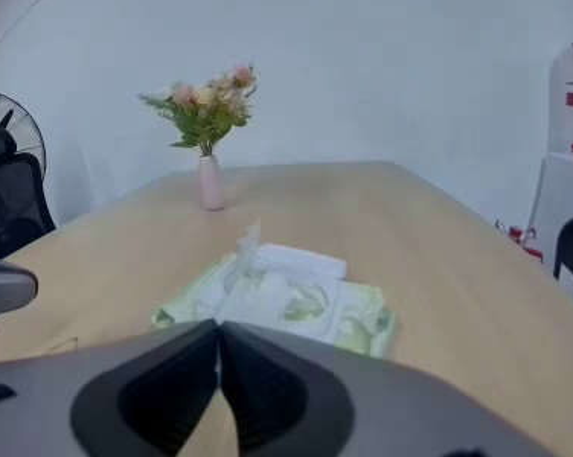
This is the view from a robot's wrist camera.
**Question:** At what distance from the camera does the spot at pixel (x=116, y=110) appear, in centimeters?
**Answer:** 87.5 centimeters

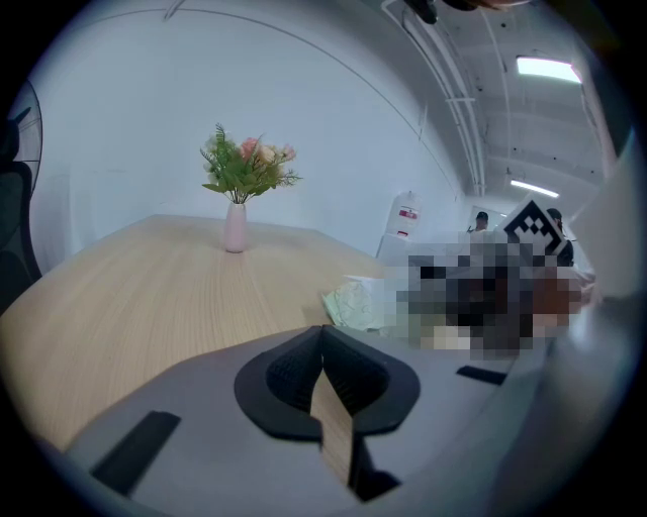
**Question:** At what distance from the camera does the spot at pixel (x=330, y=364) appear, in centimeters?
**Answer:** 9.2 centimeters

